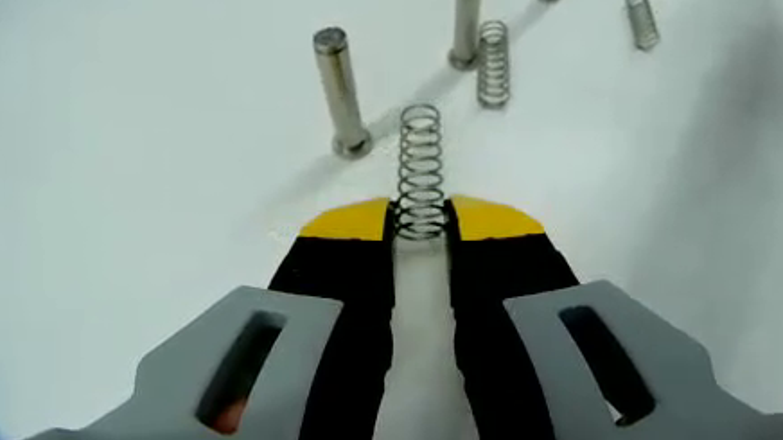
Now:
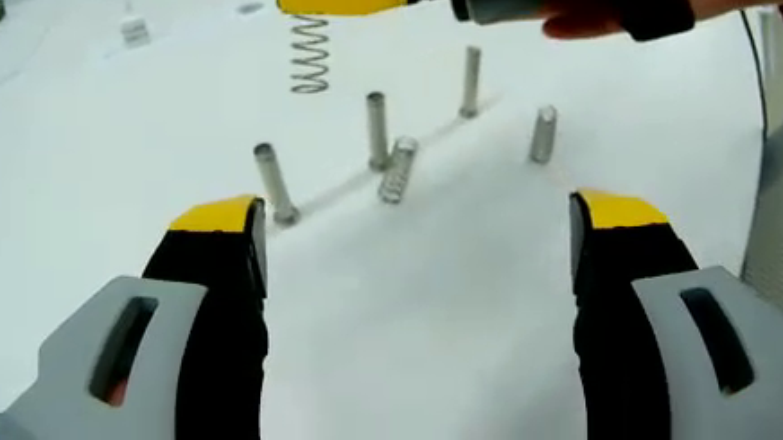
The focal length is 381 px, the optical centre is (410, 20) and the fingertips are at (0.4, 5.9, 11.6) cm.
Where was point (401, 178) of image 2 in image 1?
[500, 74]
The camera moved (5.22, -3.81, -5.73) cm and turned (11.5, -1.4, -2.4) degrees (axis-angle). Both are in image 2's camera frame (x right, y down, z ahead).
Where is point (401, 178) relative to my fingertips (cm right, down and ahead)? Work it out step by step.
Same point in image 1: (500, 74)
Lens distortion: small
Without the rotation = (500, 74) rotated by (-11.5, 1.4, 2.4) degrees = (511, 160)
Shift in x = 511 − 401 = 110 px
Pixels from centre = 511 − 410 = 101 px
Depth = (focal length × move right − pixels from centre × move ahead) ÷ shift = (381 × 5.22 − 101 × (-5.73)) ÷ 110 = (1988.82 − (-578.73)) ÷ 110 = 2567.55 ÷ 110 = 23.3 cm
Right of the camera ≈ -0.6 cm
Down from the camera ≈ 10.3 cm
Offset = (right, down, depth) − fingertips = (-0.6, 10.3, 23.3) − (0.4, 5.9, 11.6) = (-1.0, 4.4, 11.7) cm
Between the fingers? no
